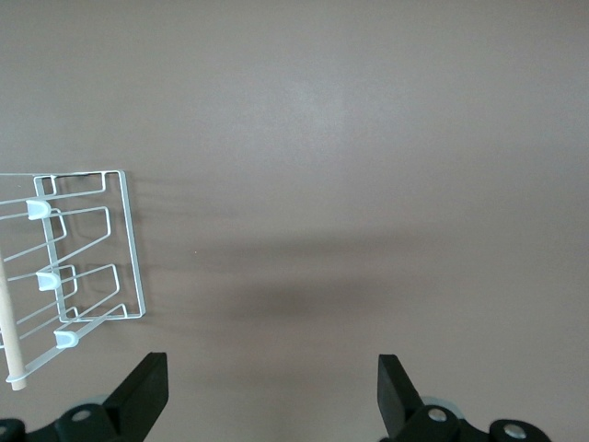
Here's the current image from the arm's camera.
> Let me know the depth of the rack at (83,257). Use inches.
21.5 in
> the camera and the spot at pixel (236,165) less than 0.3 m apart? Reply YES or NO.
NO
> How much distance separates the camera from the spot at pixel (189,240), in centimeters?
53.5 cm
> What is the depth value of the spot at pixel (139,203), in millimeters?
528 mm
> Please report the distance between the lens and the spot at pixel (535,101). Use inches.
19.0 in
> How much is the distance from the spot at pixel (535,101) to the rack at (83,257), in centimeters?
69.4 cm
